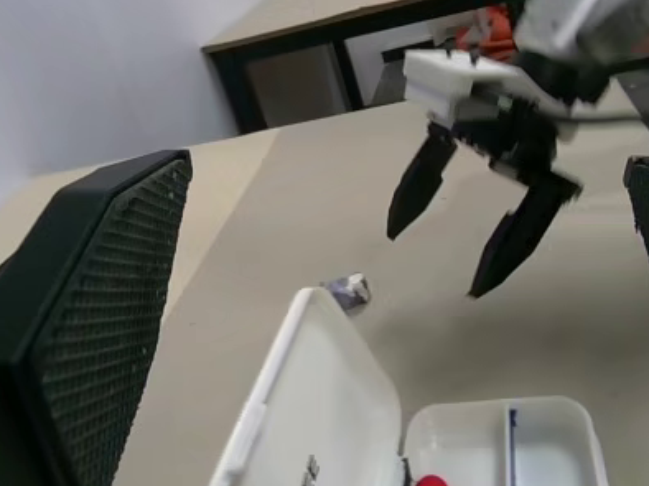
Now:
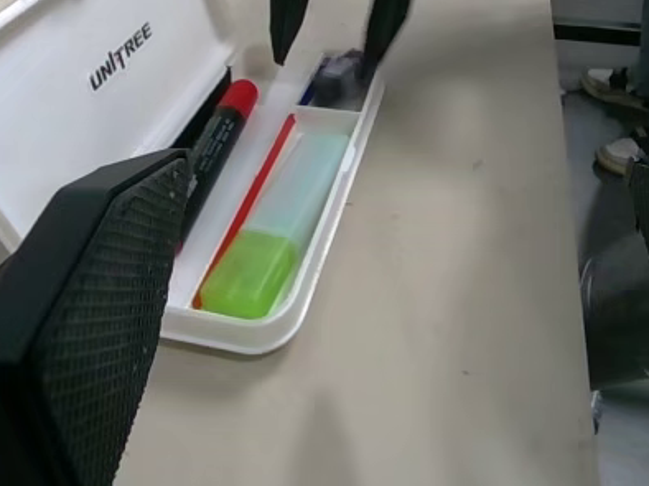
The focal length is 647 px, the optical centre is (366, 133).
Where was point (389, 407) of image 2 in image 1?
out of view
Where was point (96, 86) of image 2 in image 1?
out of view
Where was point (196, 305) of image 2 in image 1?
out of view
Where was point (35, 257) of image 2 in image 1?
on the gripper
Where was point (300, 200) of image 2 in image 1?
out of view
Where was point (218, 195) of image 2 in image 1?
out of view
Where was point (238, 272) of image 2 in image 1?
out of view
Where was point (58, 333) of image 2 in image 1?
on the gripper
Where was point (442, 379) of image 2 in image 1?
out of view
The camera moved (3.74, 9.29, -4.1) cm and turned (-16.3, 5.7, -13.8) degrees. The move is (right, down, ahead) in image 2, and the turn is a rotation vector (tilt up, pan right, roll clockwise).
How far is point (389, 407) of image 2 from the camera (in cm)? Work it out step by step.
In image 1: out of view, so can't triangulate
Depth by eye ≈ 20.7 cm
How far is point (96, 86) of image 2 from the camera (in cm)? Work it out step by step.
In image 1: out of view, so can't triangulate
Depth by eye ≈ 26.6 cm
